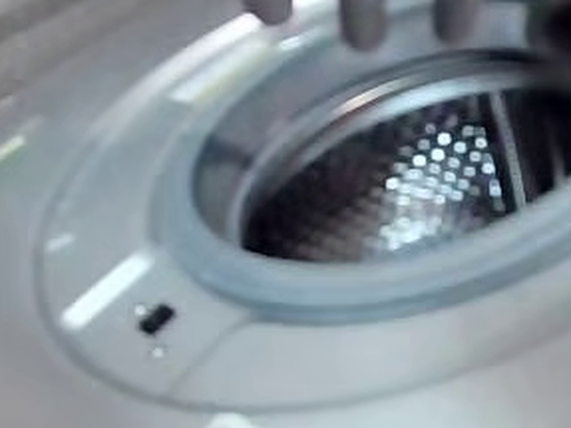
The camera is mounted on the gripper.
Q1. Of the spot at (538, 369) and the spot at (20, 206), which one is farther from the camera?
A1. The spot at (20, 206).

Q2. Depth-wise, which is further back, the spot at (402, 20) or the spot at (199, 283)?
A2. The spot at (402, 20).

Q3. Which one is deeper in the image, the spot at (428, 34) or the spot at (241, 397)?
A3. The spot at (428, 34).

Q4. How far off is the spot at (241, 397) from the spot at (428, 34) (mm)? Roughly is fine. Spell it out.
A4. Three hundred eighty-five millimetres.

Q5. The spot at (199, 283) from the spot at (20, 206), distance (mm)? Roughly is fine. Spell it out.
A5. One hundred ninety-four millimetres.

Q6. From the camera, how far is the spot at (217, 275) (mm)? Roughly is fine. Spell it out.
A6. Three hundred sixteen millimetres.

